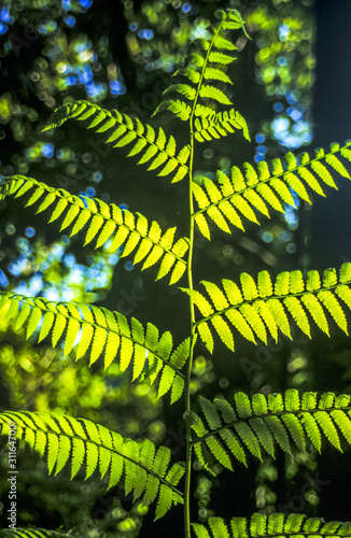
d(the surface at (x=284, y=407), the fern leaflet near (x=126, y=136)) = 0.21 m
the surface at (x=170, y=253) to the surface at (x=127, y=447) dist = 0.13 m
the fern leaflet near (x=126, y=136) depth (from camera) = 0.34 m
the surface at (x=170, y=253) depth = 0.32 m
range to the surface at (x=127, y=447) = 0.30 m
